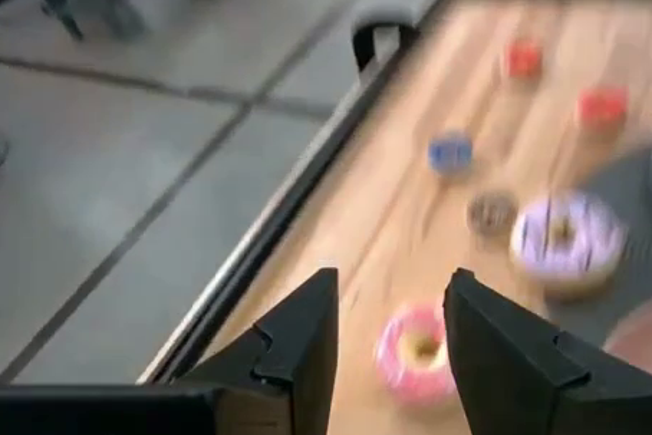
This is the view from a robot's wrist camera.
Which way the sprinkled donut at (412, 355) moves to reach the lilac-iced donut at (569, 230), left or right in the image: right.
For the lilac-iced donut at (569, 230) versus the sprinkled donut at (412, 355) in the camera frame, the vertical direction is up.
